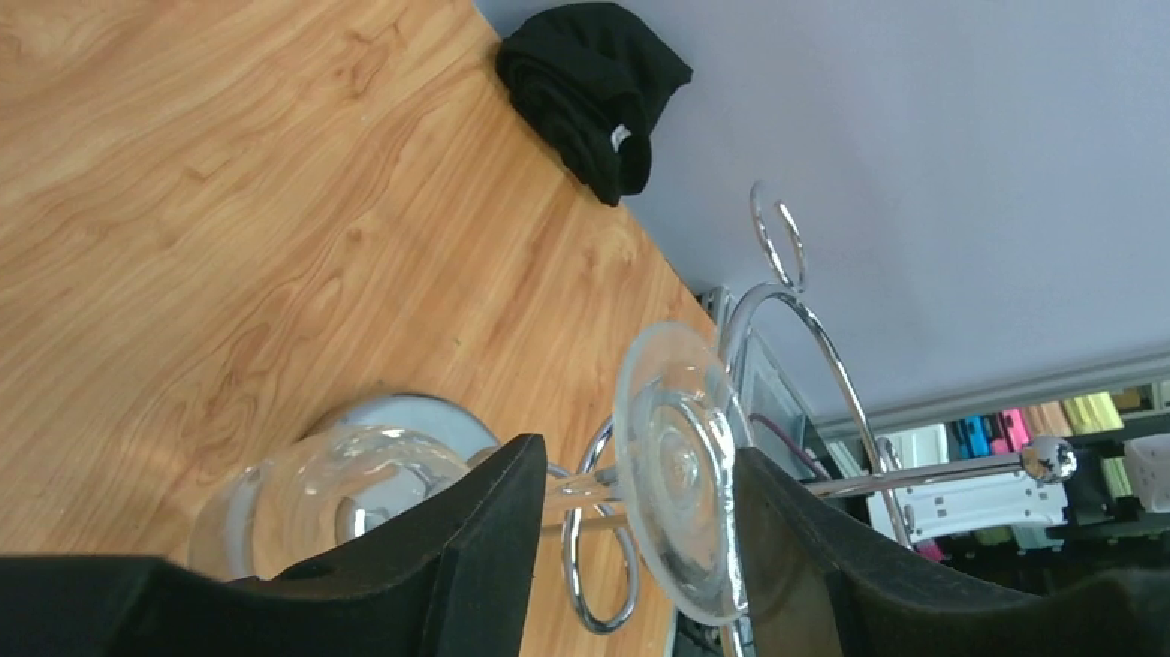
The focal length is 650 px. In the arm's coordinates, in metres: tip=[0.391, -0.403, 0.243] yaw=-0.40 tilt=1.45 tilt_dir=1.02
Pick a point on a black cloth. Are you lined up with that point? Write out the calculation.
Black cloth: at (588, 71)
Going straight down, the gripper lands at: (219, 560)
Offset right in the image ~ 0.126 m
Offset up in the image ~ 0.398 m
Image right, in the arm's axes = (cos(yaw), sin(yaw)) = (cos(-0.40), sin(-0.40)) = (0.921, -0.389)
Image up, in the arm's axes = (-sin(yaw), cos(yaw)) = (0.389, 0.921)
Move = offset right * image right + offset up * image up = 0.126 * (0.921, -0.389) + 0.398 * (0.389, 0.921) = (0.271, 0.318) m
Goal = tip + move = (0.391, -0.403) + (0.271, 0.318) = (0.662, -0.085) m
Distance to move = sqrt(0.271**2 + 0.318**2) = 0.418 m
Lined up (within 0.02 m)? 0.418 >= 0.02, so no
